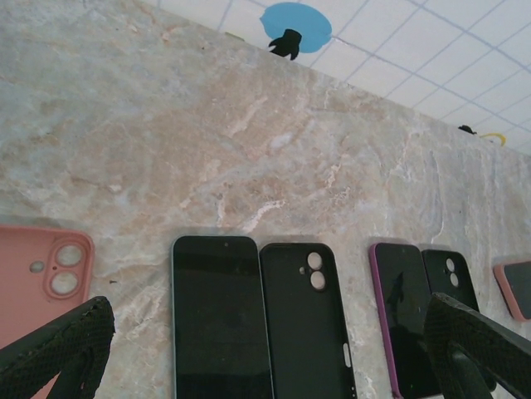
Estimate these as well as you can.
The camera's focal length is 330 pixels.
Prompt: Of the black phone case located at (307, 328) and the purple phone located at (402, 291), which one is closer to the gripper's fingertips?
(A) the black phone case
(B) the purple phone
Response: (A)

Prompt: Relative to the pink case located at (30, 303), is the purple phone located at (402, 291) on the left or the right in the image?
(A) left
(B) right
Response: (B)

Prompt: Determine whether the dark phone located at (220, 334) must be displaced right or left in the image frame to align with the gripper.
(A) right
(B) left
Response: (A)

